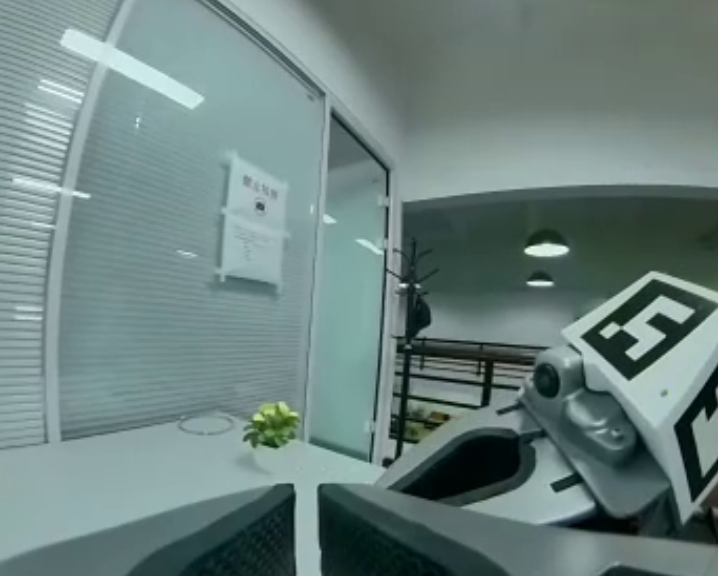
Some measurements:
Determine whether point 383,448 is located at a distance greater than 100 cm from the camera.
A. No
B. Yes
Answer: B
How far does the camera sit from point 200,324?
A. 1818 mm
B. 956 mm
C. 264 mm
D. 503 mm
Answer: B
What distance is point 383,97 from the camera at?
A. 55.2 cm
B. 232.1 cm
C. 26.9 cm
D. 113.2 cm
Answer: B
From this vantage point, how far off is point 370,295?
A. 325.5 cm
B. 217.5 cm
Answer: B
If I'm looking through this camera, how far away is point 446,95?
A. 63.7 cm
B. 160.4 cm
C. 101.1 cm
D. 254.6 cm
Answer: D
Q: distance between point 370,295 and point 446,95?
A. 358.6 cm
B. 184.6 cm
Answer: B
